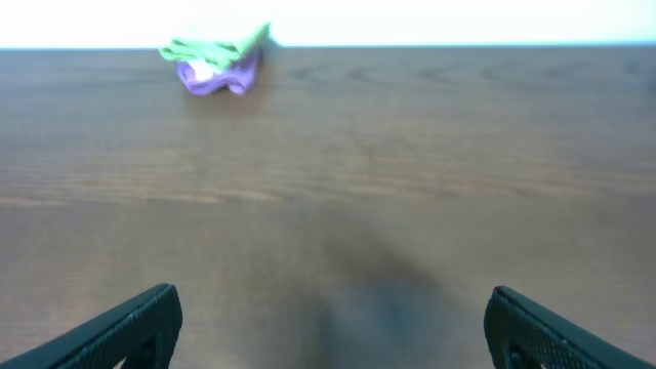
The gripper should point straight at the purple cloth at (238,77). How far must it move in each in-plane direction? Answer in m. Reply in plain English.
Go 0.127 m to the left and 0.004 m up.

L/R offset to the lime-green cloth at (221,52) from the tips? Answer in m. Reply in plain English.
0.145 m to the left, roughly.

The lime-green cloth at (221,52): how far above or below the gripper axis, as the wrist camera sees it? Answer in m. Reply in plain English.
That's 0.036 m up, gripper frame.

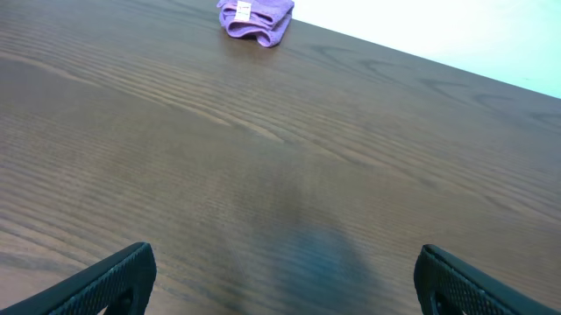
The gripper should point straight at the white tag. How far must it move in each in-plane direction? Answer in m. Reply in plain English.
Go 0.060 m to the left and 0.075 m up.

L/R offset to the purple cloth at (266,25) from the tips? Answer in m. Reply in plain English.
0.025 m to the left, roughly.

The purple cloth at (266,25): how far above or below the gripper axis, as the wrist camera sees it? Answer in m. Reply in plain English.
That's 0.063 m up, gripper frame.

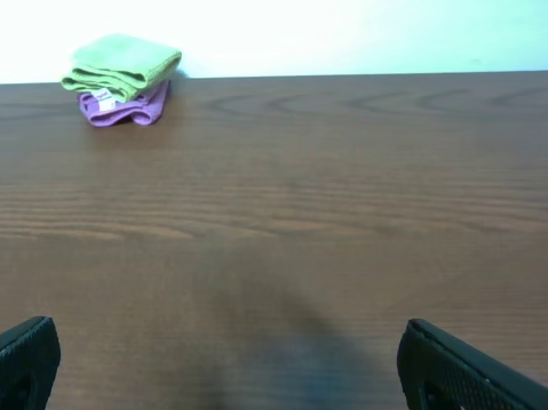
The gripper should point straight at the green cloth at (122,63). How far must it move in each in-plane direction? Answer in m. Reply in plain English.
Go 0.129 m to the left and 0.029 m up.

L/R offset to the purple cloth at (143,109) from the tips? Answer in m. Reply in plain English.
0.103 m to the left, roughly.

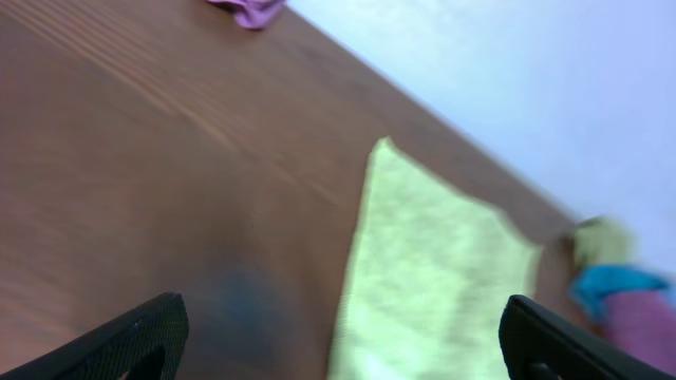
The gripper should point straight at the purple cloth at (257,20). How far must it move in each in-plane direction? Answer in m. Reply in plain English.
Go 0.104 m to the left and 0.076 m up.

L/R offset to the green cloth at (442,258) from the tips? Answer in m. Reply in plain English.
0.116 m to the right, roughly.

